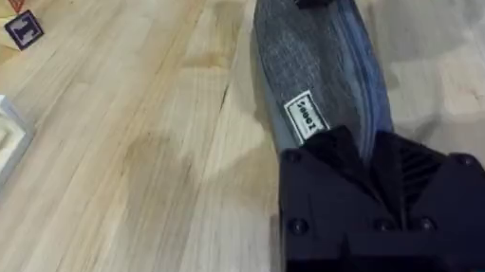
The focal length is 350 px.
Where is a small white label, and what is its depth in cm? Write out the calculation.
Pixel: (308, 121)
Endpoints: (292, 122), (318, 109)
Apparent size = sqrt((318 - 292)**2 + (122 - 109)**2) = 29 px
True size ~ 2.0 cm
Distance from the camera = focal length * true size / apparent size = 350 * 2.0 / 29 = 24.1 cm
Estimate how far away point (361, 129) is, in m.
0.193
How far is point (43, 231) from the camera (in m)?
0.217
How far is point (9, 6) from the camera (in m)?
0.306
